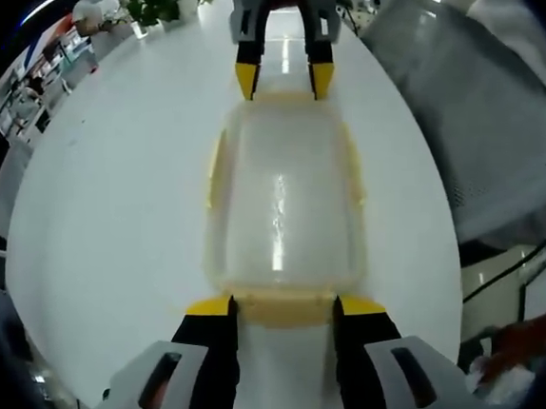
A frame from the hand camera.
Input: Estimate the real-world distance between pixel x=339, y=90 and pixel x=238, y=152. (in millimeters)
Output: 145
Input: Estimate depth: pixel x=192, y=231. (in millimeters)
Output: 149
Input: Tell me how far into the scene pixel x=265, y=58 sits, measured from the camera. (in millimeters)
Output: 249
